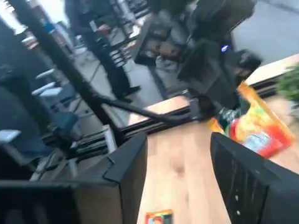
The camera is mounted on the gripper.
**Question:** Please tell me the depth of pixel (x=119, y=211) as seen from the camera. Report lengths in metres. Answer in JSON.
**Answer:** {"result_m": 0.066}

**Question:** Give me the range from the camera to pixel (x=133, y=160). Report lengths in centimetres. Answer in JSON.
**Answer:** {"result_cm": 7.9}

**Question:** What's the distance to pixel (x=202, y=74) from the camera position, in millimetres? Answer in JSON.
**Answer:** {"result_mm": 236}

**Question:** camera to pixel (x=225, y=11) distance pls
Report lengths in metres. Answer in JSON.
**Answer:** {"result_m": 0.232}

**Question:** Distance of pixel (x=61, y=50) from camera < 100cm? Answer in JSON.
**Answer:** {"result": true}

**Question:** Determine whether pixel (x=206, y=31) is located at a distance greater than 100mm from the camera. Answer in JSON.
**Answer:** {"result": true}

